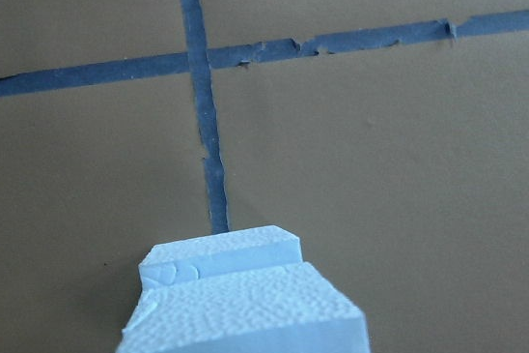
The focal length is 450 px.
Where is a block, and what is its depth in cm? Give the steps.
Position in the image: (176, 262)
Opposite edges: (139, 269), (298, 241)
Apparent span = √((298 - 139)² + (269 - 241)²) = 161 px
Physical span ≈ 6.1 cm
Distance = focal length × physical span / apparent span = 450 × 6.1 / 161 = 17.0 cm
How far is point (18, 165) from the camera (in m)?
0.22
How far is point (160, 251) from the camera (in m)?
0.20
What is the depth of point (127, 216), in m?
0.22
